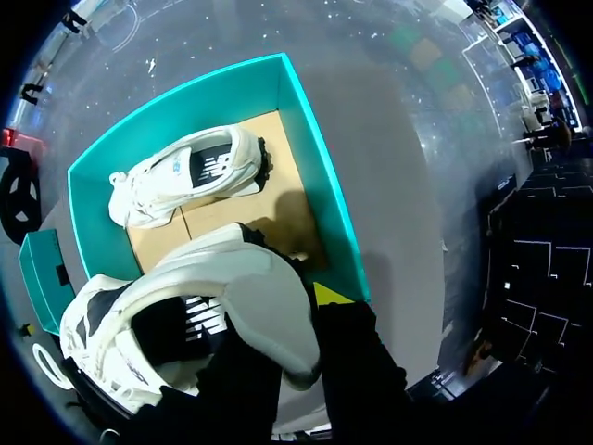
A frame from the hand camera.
How far into the scene is the surface at (315, 217), counting from the camera? (in cm)

roughly 31.0 centimetres

What's the camera's distance to the surface at (410, 237)? (in cm)

roughly 35.6 centimetres

Is the surface at (283, 133) or is the surface at (220, 188) the farther one from the camera?

the surface at (283, 133)

How much further away from here is the surface at (348, 108) than the surface at (293, 144)? (in cm)

roughly 4.9 centimetres

Report the point-to-point distance between the surface at (283, 133) and the surface at (220, 188). (in cm)

roughly 15.3 centimetres

